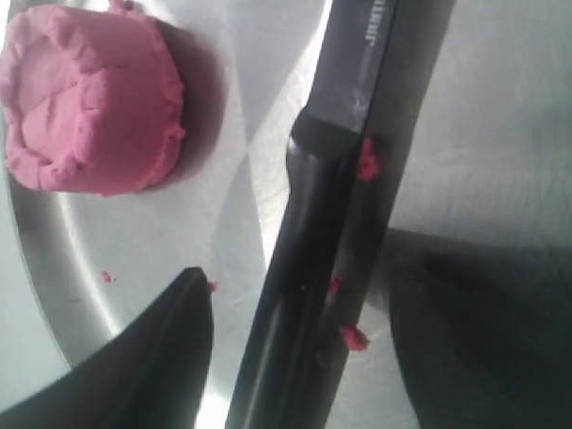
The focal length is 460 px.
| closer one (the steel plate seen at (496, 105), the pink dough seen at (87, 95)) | The steel plate. |
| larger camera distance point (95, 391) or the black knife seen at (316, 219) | The black knife seen at (316, 219). |
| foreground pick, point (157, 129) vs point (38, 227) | Point (157, 129). |
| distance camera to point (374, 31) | 10.5 cm. |
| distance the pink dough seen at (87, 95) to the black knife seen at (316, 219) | 7.9 cm. |
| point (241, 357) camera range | 16.0 cm. |
